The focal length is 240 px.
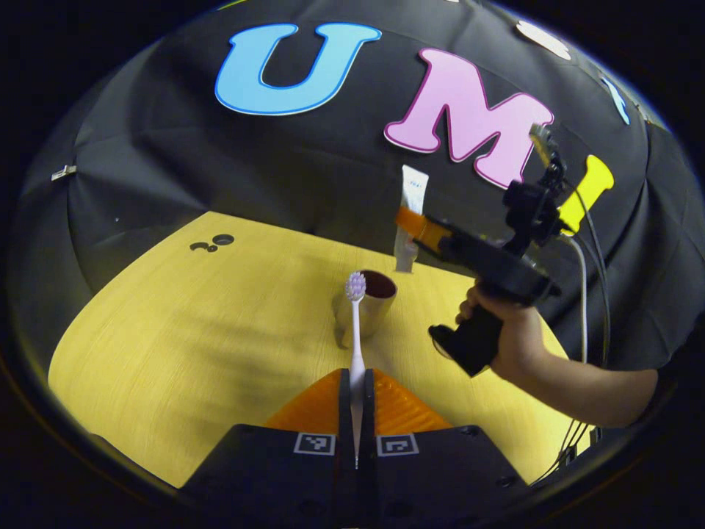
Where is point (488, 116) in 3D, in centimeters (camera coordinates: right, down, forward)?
(28.3, -35.9, 33.9)

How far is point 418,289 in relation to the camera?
0.561 metres

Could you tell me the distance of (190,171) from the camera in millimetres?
448

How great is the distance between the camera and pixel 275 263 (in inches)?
19.60

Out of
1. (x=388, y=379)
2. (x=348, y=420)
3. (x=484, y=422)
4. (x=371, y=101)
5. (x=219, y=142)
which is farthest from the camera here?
(x=219, y=142)

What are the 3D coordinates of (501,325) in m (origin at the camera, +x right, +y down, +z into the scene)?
(0.126, 0.058, 0.165)

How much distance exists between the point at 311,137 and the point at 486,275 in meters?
0.447

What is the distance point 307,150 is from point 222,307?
15.19 inches

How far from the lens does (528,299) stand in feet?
0.453

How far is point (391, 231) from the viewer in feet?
1.930

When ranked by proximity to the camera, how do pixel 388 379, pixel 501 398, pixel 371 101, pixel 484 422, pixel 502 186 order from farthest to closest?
1. pixel 502 186
2. pixel 371 101
3. pixel 501 398
4. pixel 484 422
5. pixel 388 379

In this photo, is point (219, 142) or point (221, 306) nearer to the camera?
point (221, 306)

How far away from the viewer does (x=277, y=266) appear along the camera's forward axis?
48.9cm

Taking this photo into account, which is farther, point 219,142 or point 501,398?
point 219,142

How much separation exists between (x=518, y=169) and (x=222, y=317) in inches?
27.62

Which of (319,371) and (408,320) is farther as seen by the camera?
(408,320)

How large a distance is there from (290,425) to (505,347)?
172mm

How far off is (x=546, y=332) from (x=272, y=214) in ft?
2.918

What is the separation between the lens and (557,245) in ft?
1.773

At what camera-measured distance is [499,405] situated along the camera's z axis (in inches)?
11.06

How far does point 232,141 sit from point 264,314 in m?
0.430

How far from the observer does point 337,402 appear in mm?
95

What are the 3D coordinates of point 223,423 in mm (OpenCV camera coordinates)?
(-153, 208, 182)
